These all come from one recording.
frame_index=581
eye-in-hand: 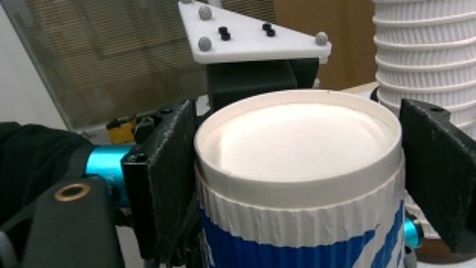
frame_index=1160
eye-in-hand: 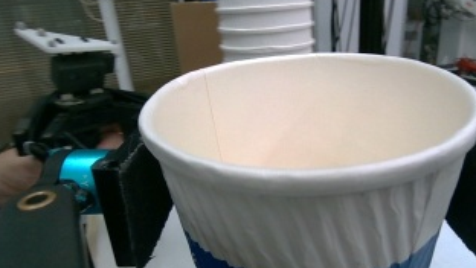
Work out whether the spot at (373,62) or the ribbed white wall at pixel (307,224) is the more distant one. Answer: The spot at (373,62)
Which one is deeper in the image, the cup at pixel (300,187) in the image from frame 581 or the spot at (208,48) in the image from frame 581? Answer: The spot at (208,48) in the image from frame 581
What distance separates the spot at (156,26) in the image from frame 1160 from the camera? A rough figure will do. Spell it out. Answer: Two thousand three hundred seventy-one millimetres
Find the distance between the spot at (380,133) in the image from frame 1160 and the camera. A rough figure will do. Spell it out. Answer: One hundred three millimetres
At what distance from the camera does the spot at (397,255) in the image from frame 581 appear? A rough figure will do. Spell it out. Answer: Eighty-seven millimetres
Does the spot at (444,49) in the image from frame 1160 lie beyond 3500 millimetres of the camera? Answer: No
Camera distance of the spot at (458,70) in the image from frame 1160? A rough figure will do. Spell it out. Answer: Two thousand five hundred fifty-eight millimetres
